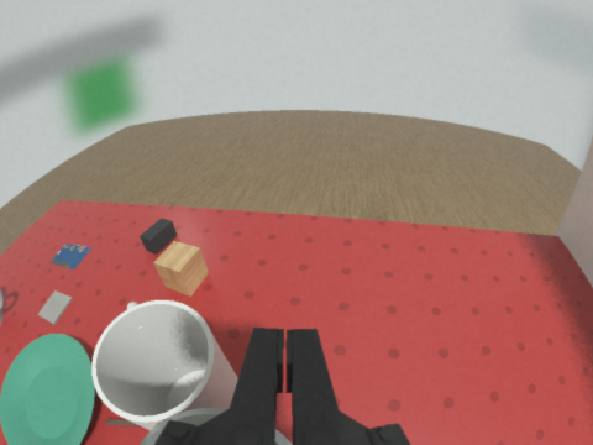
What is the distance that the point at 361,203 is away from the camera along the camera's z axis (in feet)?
5.50

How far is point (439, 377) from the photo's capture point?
179 millimetres

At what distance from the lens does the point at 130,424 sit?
0.14 m

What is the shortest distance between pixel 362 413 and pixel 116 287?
0.31m

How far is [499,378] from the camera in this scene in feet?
0.53

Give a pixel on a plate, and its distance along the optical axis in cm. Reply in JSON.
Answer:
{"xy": [61, 386], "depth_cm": 15.0}

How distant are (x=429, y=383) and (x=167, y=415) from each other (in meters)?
0.20

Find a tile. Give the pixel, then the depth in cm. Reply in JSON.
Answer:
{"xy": [54, 307], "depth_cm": 23.0}

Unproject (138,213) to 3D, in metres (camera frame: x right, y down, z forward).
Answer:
(-0.286, -0.017, 0.416)

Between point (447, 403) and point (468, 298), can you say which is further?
point (468, 298)

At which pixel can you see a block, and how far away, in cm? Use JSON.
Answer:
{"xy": [182, 267], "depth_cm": 24.9}

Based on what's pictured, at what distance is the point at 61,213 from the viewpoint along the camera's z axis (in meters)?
0.44

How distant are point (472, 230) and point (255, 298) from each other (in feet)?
1.09

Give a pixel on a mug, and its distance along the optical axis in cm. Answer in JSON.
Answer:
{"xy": [161, 364], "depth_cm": 16.2}

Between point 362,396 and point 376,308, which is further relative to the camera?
point 376,308

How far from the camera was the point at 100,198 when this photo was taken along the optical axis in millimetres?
1950

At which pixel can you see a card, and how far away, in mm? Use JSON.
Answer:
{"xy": [71, 256], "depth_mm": 318}

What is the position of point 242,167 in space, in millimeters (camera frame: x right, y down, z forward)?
(-471, -483, 2228)

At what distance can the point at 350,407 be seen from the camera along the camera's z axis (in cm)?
16.9

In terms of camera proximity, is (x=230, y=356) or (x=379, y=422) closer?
(x=379, y=422)

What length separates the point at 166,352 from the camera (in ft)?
0.53

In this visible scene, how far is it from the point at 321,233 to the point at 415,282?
5.56 inches
